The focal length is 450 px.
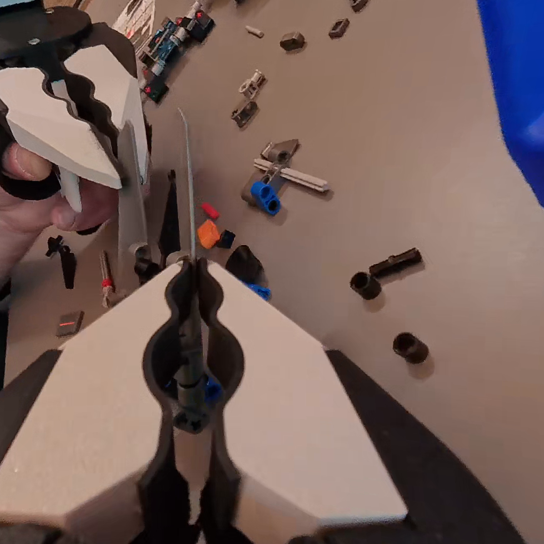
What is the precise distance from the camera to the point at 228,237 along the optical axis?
22.6cm

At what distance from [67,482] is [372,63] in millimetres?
214

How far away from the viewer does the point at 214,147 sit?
0.281m

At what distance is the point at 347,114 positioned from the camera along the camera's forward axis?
215 millimetres

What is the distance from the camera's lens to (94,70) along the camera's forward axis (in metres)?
0.210

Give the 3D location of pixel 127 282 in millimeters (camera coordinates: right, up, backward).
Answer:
(-57, -4, -166)

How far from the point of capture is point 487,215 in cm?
15.3

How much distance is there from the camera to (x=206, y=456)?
176 millimetres

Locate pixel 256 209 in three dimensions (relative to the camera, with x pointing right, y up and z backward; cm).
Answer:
(-1.1, 3.0, -22.6)

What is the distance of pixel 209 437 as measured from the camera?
17.8cm

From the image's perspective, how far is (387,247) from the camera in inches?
6.67

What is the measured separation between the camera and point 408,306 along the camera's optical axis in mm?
154

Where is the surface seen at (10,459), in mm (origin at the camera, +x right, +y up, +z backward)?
(-42, -30, -62)
